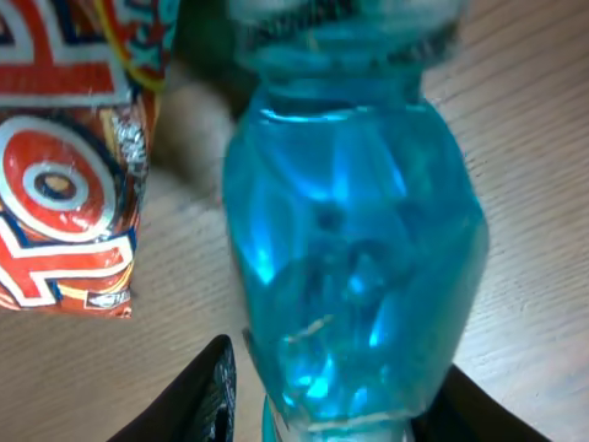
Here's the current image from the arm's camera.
Is the gap between the fingertips and the bottle smaller than 1 inch? Reply YES or NO.
NO
